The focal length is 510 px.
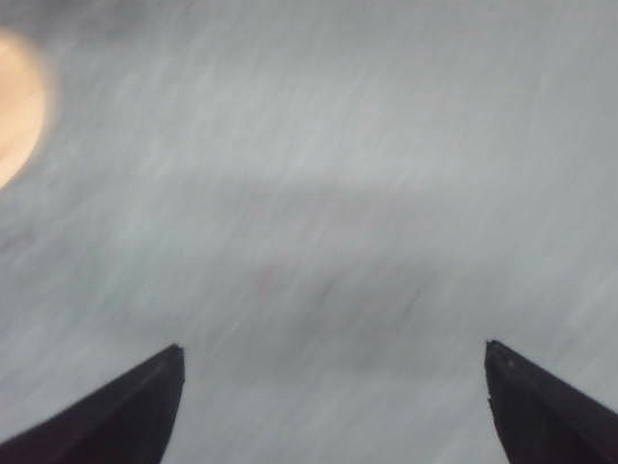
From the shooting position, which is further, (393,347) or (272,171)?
(272,171)

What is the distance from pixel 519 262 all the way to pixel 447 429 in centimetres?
11.1

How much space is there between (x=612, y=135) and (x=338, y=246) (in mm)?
206

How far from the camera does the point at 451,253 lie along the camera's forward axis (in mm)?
318

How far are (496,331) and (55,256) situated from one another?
0.27 metres

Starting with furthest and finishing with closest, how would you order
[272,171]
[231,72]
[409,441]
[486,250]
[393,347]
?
[231,72]
[272,171]
[486,250]
[393,347]
[409,441]

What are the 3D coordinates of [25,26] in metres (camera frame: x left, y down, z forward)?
(0.209, -0.152, 0.393)

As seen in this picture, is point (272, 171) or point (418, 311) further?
point (272, 171)

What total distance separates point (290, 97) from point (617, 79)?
0.774ft

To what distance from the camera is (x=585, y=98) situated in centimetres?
36.0

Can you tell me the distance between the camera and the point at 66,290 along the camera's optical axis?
31.3cm

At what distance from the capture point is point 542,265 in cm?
31.3

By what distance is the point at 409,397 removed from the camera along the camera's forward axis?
0.28 metres

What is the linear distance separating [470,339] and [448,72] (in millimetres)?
193

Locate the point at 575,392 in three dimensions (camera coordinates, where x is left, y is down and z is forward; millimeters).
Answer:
(-51, 31, 96)

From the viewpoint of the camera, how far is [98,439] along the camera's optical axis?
87mm

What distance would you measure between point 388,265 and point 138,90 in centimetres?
21.3

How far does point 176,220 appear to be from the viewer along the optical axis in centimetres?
32.9

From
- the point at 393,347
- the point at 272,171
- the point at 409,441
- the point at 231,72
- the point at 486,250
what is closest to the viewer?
the point at 409,441

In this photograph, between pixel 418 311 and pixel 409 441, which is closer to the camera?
pixel 409 441

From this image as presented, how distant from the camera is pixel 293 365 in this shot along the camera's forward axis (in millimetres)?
293

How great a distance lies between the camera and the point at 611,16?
1.265 ft

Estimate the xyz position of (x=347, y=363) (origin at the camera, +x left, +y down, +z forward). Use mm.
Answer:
(-22, 75, 293)
